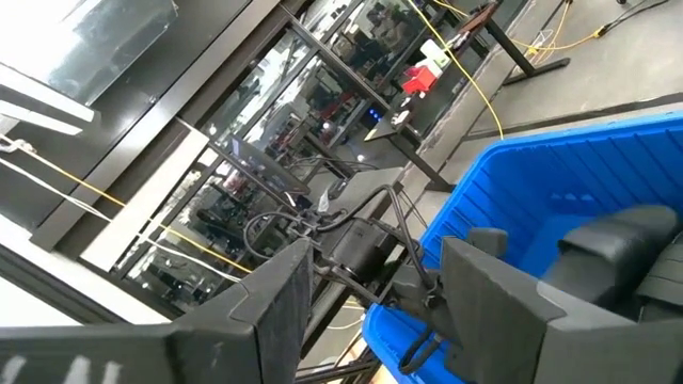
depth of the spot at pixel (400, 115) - 2.62 m
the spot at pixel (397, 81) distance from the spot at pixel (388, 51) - 0.38 m
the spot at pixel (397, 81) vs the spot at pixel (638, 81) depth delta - 1.96 m
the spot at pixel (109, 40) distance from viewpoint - 2.82 m
